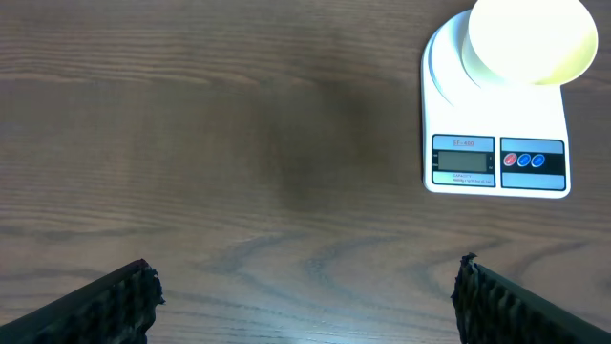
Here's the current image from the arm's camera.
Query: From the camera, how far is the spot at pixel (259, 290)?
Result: 32.2 centimetres.
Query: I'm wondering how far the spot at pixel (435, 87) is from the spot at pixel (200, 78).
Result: 28.2 centimetres.
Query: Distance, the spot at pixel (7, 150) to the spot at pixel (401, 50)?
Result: 49.9 centimetres.
